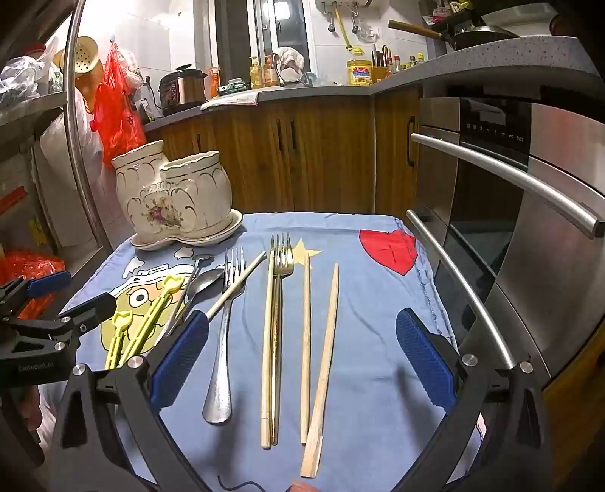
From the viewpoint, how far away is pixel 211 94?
132.1cm

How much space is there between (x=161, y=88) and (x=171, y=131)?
12.50 inches

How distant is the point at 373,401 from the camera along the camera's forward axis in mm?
112

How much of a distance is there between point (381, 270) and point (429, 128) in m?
0.45

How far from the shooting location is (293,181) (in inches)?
43.03

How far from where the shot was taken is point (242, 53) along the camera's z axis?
4.048 ft

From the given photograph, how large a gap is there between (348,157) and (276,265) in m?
0.92

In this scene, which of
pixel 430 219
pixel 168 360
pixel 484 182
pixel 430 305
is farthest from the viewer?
pixel 430 219

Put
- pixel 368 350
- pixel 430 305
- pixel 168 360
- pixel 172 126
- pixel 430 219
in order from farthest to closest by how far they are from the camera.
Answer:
1. pixel 172 126
2. pixel 430 219
3. pixel 430 305
4. pixel 368 350
5. pixel 168 360

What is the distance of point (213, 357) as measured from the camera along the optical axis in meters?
0.15

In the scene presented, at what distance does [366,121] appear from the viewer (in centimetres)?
91.5

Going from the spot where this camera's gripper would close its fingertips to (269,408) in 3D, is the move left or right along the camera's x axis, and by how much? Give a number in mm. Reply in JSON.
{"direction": "left", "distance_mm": 20}

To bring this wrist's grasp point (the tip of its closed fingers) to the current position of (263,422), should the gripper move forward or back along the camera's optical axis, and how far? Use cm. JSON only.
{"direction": "back", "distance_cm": 2.1}

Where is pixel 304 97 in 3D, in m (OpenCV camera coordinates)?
(0.021, -0.668, 0.872)

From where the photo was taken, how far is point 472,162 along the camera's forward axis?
268 millimetres

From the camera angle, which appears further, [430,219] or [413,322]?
[430,219]

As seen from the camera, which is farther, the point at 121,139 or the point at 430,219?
the point at 121,139

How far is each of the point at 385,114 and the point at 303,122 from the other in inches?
14.42

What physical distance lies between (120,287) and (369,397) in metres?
0.30

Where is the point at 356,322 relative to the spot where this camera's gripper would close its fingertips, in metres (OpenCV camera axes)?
(0.043, 0.021, 0.041)

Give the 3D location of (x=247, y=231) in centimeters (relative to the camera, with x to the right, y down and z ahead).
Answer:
(-7.2, -2.4, 31.2)

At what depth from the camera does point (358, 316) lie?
6.91 inches

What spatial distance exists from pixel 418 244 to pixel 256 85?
157.7cm

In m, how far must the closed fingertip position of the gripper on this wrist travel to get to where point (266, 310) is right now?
0.07

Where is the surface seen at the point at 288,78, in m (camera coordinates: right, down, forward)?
(-0.069, -1.008, 1.109)

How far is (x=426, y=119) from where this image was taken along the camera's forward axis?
0.45 meters
